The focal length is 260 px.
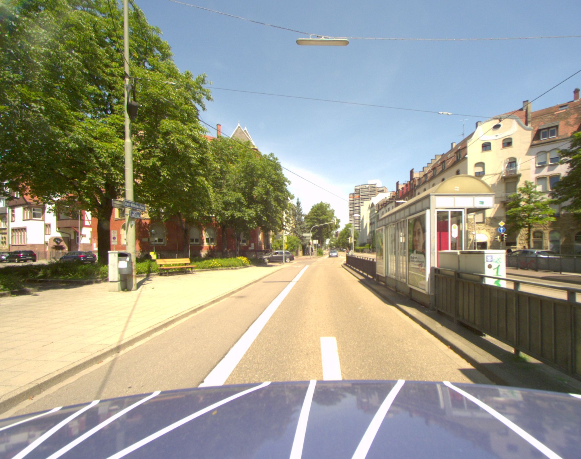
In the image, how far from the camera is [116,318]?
20.5 feet

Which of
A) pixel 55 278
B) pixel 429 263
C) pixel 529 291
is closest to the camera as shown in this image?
pixel 429 263

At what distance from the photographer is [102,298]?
8599mm

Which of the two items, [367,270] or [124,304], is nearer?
[124,304]

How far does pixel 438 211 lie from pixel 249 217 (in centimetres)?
1703

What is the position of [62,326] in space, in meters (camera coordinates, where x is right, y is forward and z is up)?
(-4.59, 5.59, -1.98)

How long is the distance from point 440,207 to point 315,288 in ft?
21.1

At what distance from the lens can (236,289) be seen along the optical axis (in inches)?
414

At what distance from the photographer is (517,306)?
2.84 metres

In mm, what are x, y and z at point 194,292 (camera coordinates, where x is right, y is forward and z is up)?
(-3431, 9694, -2335)

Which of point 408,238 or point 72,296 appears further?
point 72,296

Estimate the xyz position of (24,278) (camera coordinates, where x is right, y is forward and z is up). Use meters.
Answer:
(-11.85, 12.72, -2.25)

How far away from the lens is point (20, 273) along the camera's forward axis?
12.7 meters

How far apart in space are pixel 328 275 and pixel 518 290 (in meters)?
9.27

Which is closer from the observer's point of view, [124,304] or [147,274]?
[124,304]

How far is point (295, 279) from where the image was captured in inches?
553

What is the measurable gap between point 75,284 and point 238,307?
7123 mm

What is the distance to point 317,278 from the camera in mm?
14440

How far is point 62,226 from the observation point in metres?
44.2

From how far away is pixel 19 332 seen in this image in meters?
5.21

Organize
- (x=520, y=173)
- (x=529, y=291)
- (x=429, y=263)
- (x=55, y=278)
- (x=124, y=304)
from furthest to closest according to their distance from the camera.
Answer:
(x=520, y=173)
(x=55, y=278)
(x=529, y=291)
(x=124, y=304)
(x=429, y=263)

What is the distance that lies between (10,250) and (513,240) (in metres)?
78.5

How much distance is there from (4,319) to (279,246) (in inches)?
1570
